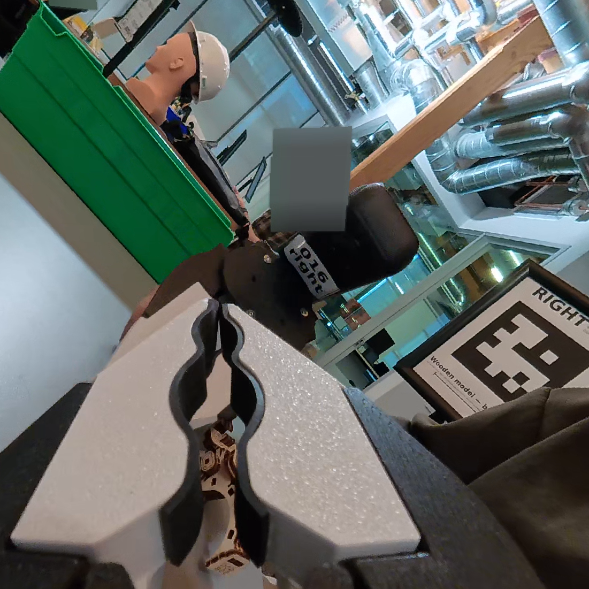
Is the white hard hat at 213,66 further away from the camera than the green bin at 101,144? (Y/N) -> Y
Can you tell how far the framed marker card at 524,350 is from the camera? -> 81.3 centimetres
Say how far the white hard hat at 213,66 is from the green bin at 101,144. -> 144.8 centimetres
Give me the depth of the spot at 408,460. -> 7.9 centimetres
